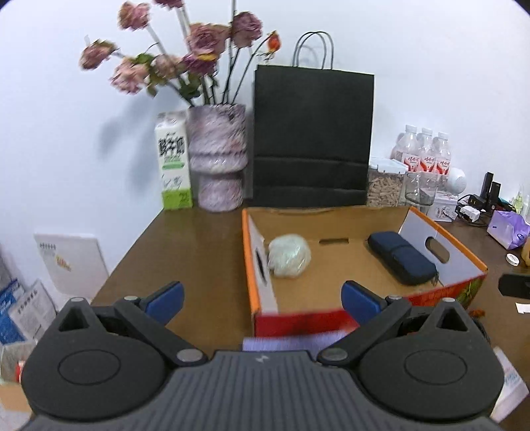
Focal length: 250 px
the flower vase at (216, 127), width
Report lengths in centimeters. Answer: 12.7
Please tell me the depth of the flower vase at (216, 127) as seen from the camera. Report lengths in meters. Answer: 0.472
